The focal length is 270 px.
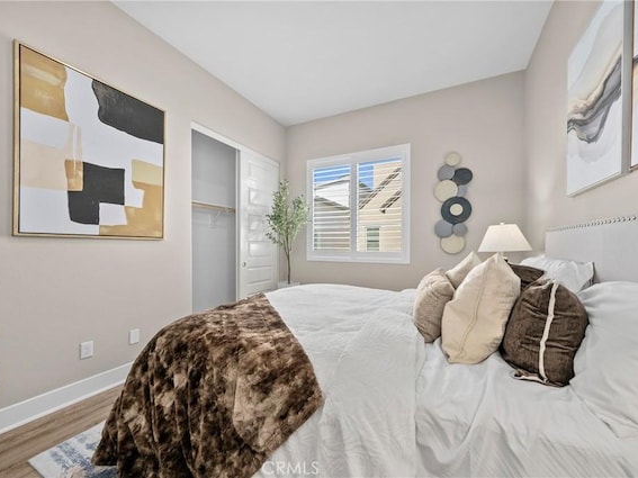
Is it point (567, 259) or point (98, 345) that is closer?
point (567, 259)

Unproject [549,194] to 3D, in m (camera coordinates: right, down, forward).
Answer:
(1.90, -0.37, 2.14)

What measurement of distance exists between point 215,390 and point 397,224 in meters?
2.93

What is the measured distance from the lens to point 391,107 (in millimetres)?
3502

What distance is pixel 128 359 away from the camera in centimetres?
235

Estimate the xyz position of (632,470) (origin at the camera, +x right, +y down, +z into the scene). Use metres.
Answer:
(0.71, 0.53, 0.58)

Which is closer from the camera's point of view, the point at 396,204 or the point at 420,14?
the point at 420,14

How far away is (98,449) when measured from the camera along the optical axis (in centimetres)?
126

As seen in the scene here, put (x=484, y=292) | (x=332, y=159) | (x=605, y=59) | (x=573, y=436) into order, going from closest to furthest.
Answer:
(x=573, y=436)
(x=484, y=292)
(x=605, y=59)
(x=332, y=159)

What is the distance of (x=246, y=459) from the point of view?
89 cm

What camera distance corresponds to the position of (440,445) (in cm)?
77

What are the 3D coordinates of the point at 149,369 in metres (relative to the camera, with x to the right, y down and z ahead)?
(-0.70, 0.54, 1.18)

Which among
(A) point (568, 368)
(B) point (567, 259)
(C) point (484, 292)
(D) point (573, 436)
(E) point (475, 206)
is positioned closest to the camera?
(D) point (573, 436)

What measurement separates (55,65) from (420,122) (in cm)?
332

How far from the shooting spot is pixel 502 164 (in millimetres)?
2915

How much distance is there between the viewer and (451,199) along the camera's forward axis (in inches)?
123

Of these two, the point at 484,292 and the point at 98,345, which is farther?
the point at 98,345

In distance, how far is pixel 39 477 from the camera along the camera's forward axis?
52.7 inches

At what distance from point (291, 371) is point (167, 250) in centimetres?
215

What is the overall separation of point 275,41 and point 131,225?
206cm

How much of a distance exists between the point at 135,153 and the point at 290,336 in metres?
2.14

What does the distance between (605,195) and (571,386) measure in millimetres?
1130

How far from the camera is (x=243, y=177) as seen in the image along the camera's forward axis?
3.53m
